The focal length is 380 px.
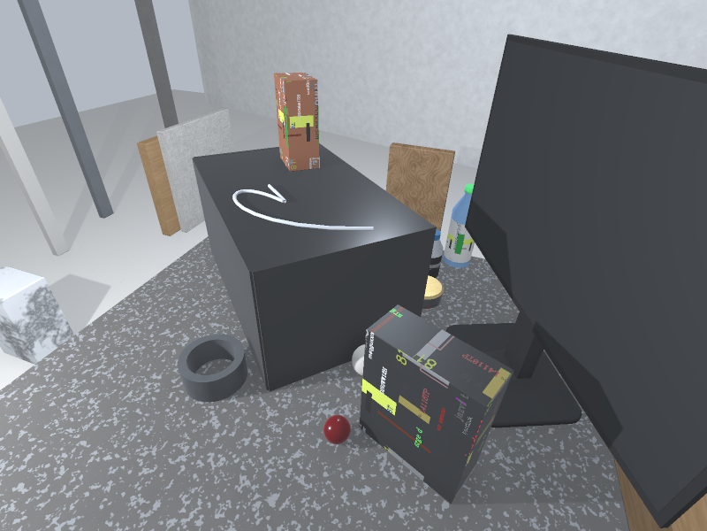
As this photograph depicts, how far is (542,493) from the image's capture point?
51.0 cm

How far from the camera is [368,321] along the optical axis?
2.141 ft

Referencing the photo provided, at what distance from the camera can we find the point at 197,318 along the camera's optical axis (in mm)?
765

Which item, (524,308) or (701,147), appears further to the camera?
(524,308)

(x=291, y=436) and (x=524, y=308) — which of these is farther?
(x=524, y=308)

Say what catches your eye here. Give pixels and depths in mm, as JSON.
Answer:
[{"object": "monitor", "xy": [601, 256], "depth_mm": 437}, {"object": "box", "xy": [429, 398], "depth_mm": 437}]

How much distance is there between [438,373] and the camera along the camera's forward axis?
1.351ft

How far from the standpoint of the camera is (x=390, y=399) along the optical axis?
1.611 feet

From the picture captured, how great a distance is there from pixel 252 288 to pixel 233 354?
0.683 ft

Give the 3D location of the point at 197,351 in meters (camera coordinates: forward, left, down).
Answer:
(0.646, 0.262, 0.145)

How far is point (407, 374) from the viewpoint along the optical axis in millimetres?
445

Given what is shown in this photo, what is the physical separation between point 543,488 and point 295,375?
38.8 centimetres

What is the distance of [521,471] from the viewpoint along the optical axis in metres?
0.53

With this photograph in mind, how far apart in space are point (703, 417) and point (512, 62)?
1.820 feet

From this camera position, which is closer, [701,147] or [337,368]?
[701,147]

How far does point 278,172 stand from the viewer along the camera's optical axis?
30.71 inches

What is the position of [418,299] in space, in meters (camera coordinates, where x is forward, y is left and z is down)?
(0.685, -0.116, 0.061)

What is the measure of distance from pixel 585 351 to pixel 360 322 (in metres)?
0.32
